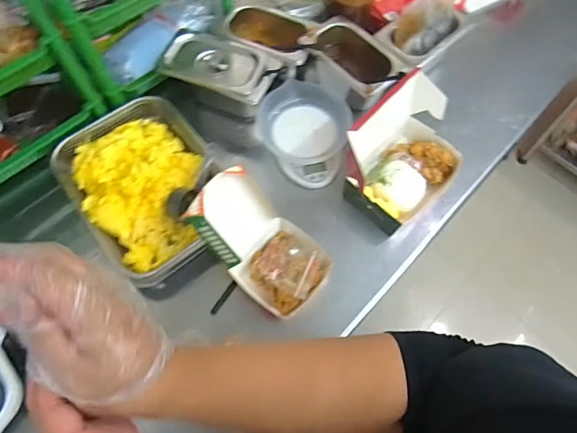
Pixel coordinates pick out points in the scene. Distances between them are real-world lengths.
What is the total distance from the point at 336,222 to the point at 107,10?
0.512 metres

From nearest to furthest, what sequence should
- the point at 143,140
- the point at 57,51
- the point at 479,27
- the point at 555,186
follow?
the point at 57,51
the point at 143,140
the point at 479,27
the point at 555,186

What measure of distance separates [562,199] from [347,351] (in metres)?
1.693

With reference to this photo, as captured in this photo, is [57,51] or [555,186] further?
[555,186]

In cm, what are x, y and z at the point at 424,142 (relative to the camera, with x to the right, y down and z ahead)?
(23.4, -12.8, 73.3)

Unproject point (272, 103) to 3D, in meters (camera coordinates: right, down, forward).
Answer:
(-0.028, -0.200, 0.766)

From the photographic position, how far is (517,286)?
6.311ft

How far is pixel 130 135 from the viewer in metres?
0.754

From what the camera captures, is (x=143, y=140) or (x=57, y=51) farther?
(x=143, y=140)

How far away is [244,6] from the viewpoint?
0.829 m

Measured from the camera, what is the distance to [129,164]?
2.386ft

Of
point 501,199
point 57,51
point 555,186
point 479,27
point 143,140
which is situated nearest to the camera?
point 57,51

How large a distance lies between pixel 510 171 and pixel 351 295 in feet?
4.524

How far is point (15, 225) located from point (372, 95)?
0.671 metres

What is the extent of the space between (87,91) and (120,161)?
0.433 feet

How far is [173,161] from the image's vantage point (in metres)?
0.726

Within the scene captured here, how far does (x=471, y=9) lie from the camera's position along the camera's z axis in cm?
95.2

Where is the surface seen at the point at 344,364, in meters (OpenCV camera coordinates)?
(0.044, 0.114, 0.351)

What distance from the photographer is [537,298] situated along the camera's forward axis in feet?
6.188

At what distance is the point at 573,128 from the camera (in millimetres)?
1496

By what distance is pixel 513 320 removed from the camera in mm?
1959

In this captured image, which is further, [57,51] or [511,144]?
[511,144]

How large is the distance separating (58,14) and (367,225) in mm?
561
